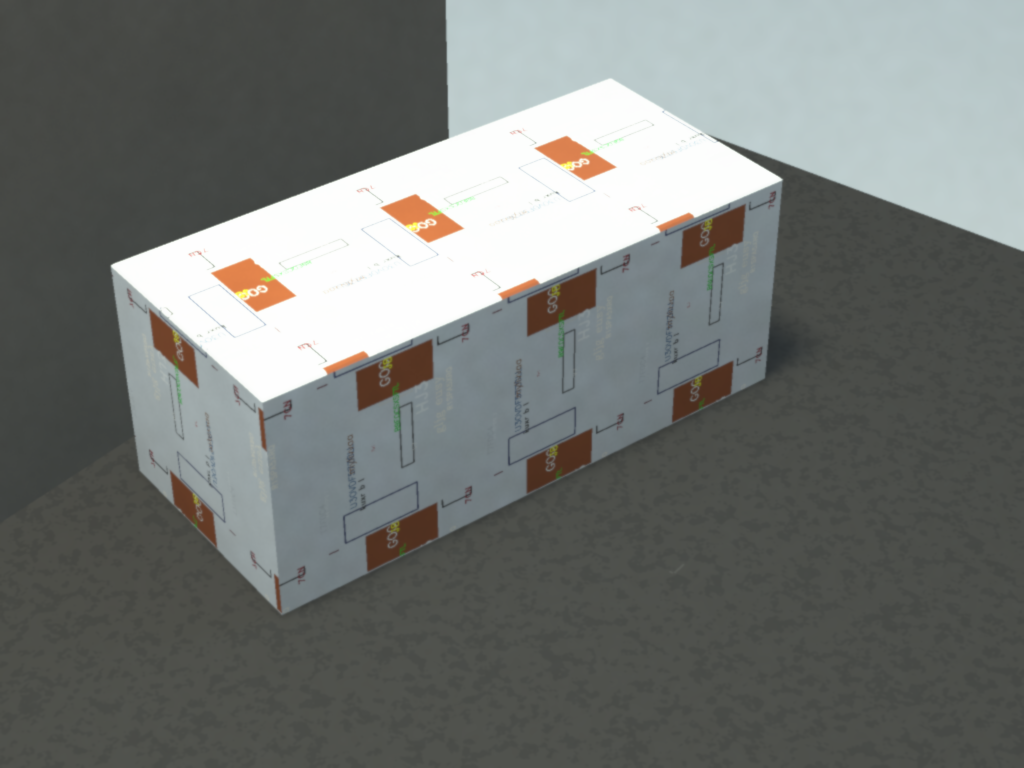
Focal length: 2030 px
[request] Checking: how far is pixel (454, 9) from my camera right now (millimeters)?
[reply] 2822
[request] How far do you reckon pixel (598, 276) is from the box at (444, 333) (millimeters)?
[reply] 68
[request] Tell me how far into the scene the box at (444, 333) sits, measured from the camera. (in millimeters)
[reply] 696
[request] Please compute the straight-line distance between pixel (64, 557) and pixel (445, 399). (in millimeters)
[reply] 153
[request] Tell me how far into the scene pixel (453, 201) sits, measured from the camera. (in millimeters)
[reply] 757
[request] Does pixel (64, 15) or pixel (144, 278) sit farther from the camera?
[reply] pixel (64, 15)
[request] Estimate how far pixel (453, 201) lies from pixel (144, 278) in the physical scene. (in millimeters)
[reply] 119
